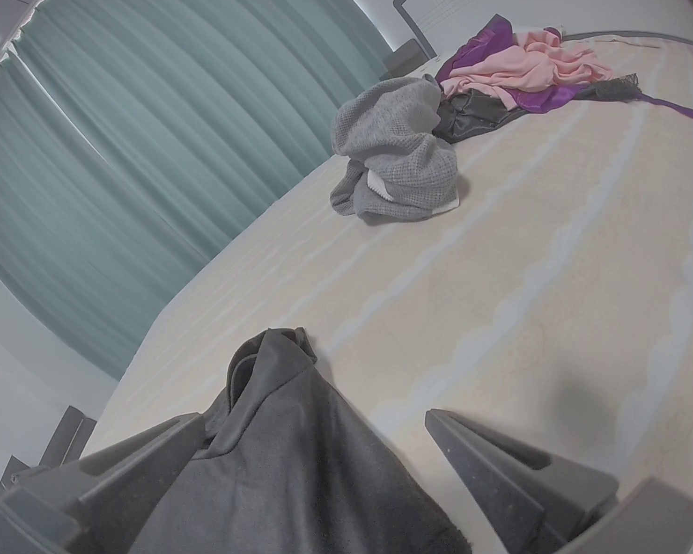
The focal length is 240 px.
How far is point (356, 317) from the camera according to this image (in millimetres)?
179

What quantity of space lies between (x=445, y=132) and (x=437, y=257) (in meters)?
0.25

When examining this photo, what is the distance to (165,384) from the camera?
1.001 ft

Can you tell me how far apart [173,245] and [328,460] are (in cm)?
163.1

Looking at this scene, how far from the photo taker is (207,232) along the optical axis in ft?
4.34

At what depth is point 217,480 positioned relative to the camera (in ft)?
0.38

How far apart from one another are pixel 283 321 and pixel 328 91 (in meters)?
1.47

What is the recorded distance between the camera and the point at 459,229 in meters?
0.18

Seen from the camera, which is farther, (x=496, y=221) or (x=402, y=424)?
(x=496, y=221)

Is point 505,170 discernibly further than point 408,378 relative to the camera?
Yes

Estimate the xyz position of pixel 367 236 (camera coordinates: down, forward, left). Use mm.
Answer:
(-42, 260, -23)

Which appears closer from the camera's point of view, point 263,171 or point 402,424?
point 402,424

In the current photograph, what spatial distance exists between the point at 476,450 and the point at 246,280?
0.43 m

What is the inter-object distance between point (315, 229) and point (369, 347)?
10.60 inches

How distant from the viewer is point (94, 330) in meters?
1.31

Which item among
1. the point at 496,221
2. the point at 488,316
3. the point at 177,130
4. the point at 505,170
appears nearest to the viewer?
the point at 488,316

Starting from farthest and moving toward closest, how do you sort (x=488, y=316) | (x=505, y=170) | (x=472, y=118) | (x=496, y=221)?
(x=472, y=118)
(x=505, y=170)
(x=496, y=221)
(x=488, y=316)

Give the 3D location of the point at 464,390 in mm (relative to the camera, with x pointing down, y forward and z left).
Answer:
(50, 100, -56)

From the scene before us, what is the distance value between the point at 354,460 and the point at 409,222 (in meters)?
0.20

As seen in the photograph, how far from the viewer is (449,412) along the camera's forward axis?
0.10 m

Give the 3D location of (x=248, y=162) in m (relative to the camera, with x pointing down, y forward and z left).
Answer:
(-0.656, 1.233, 0.530)

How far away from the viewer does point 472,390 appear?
0.323ft

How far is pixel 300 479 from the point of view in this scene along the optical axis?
9.1cm
